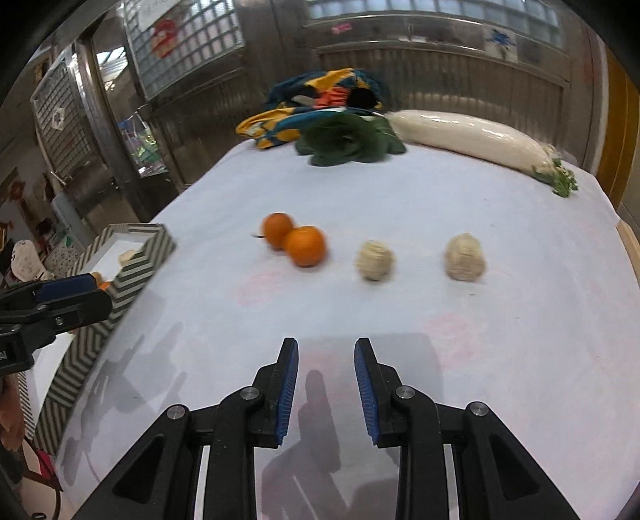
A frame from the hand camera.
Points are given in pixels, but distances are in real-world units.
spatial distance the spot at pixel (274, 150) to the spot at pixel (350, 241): 33.8 cm
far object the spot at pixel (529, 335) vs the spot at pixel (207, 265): The spot at pixel (207, 265)
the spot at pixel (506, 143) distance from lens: 24.8 cm
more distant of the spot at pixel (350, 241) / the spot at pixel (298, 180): The spot at pixel (298, 180)
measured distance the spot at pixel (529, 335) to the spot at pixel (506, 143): 30.7 cm
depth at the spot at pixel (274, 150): 43.4 cm
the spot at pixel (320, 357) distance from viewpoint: 15.1 cm
